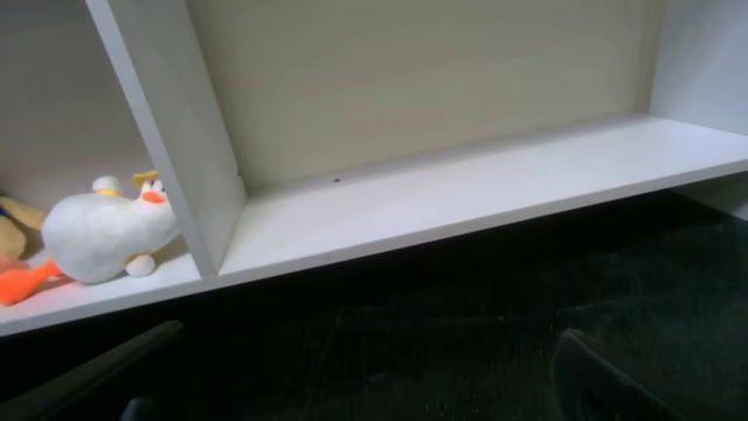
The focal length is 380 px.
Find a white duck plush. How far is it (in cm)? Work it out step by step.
Pixel: (105, 229)
Endpoints: (74, 196), (92, 283)
Size in pixels = √((92 - 74)² + (283 - 196)²) = 89 px
True size ≈ 7.5 cm
Depth = focal length × true size / size in pixels = 380 × 7.5 / 89 = 32.0 cm
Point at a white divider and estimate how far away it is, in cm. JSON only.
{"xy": [146, 30], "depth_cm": 27.4}
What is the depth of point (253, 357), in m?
0.34
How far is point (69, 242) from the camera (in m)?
0.31
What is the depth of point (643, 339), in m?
0.29
